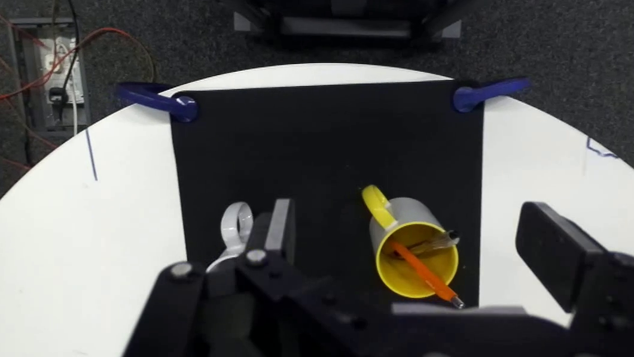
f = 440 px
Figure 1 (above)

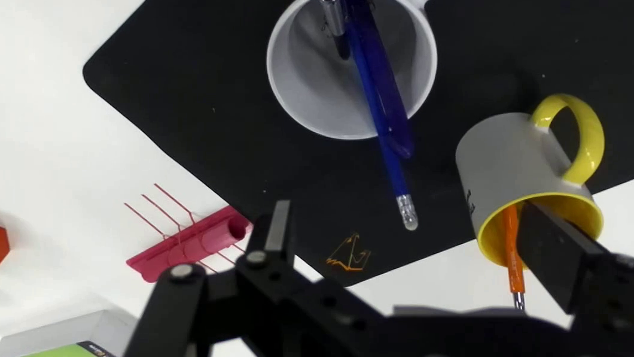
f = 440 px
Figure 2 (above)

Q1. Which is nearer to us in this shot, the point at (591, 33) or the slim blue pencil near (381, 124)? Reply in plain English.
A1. The nearer one is the slim blue pencil near (381, 124).

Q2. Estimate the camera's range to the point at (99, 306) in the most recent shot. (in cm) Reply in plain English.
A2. About 65.1 cm from the camera.

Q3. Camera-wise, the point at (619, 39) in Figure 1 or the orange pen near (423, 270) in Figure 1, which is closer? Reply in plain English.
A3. The orange pen near (423, 270) in Figure 1, I think.

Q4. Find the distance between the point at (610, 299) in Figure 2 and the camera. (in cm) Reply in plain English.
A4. I'd say 9.6 cm.

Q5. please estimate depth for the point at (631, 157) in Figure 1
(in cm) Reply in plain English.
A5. That's 131.1 cm.

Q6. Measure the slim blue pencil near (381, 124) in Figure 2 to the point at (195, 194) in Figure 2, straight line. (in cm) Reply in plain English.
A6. It comes to 27.8 cm.

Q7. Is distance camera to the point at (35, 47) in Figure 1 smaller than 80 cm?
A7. No.

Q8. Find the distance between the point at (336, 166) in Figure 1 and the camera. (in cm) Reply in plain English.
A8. 50.4 cm.

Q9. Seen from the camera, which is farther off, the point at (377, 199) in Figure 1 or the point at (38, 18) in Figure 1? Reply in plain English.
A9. It's the point at (38, 18) in Figure 1.

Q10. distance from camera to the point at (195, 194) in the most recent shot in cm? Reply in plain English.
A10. 44.7 cm or so.

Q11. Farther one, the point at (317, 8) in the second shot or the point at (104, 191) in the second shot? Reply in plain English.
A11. My answer is the point at (104, 191) in the second shot.

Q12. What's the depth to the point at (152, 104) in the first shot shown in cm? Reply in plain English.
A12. I'd say 50.5 cm.

